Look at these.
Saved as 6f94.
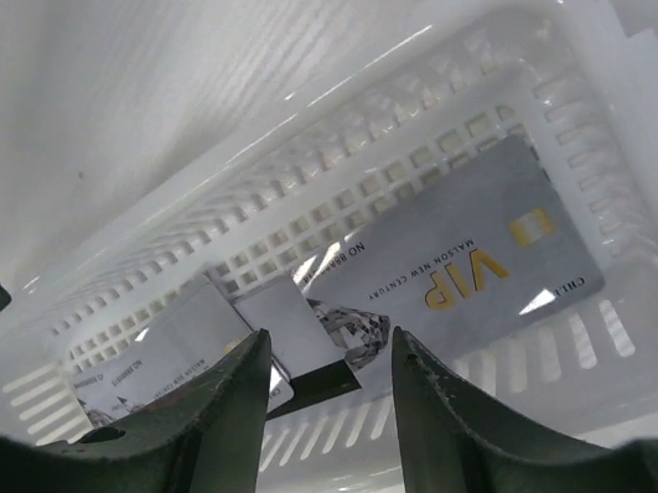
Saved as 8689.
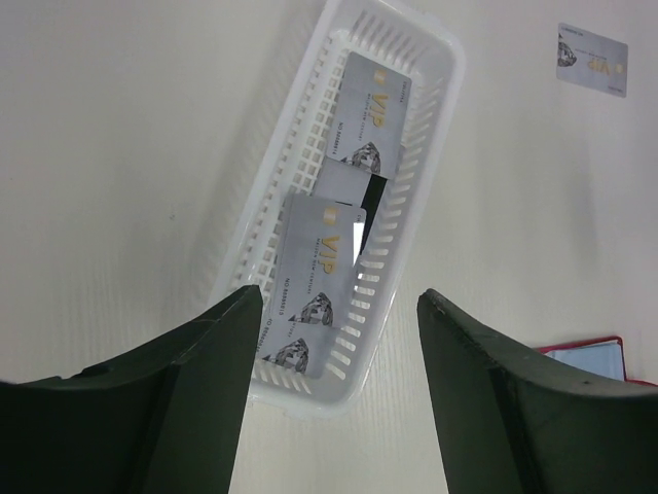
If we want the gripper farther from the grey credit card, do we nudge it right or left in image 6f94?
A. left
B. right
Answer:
A
